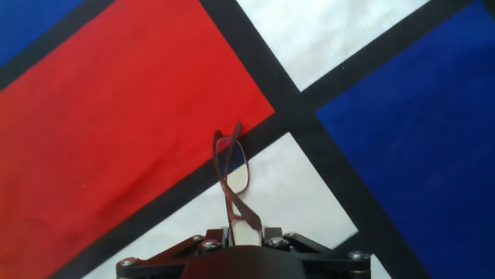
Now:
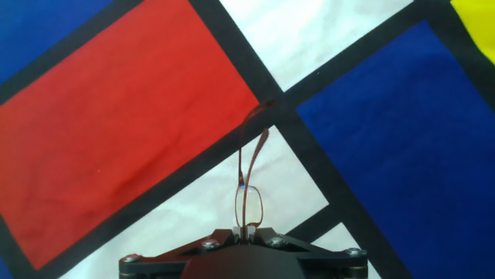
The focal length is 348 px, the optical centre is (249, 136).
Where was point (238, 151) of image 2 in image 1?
[245, 164]
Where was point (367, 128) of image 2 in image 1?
[406, 135]
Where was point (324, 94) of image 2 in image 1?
[351, 94]
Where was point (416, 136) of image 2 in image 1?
[469, 145]
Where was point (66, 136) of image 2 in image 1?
[47, 146]
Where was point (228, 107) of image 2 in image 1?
[233, 110]
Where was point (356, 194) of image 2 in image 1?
[392, 219]
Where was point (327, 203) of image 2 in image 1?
[355, 230]
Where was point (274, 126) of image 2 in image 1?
[288, 134]
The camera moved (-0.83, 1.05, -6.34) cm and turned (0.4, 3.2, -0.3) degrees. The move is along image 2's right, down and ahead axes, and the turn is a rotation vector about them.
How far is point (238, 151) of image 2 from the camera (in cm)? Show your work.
In image 1: (245, 164)
Lens distortion: small
Without the rotation = (245, 164) rotated by (-0.4, -3.2, 0.3) degrees = (225, 166)
Disparity in y = 166 − 151 = 15 px
Pixels from centre = 166 − 136 = 30 px
Depth = (focal length × move down − pixels from centre × move ahead) ÷ disparity = (348 × 1.05 − 30 × (-6.34)) ÷ 15 = (365.4 − (-190.2)) ÷ 15 = 555.6 ÷ 15 = 37.0 cm
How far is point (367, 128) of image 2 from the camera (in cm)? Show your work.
In image 1: (406, 135)
Lens distortion: small
Without the rotation = (406, 135) rotated by (-0.4, -3.2, 0.3) degrees = (383, 138)
Disparity in x = 383 − 367 = 16 px
Pixels from centre = 383 − 249 = 134 px
Depth = (focal length × move right − pixels from centre × move ahead) ÷ disparity = (348 × (-0.83) − 134 × (-6.34)) ÷ 16 = (-288.84 − (-849.56)) ÷ 16 = 560.72 ÷ 16 = 35.0 cm
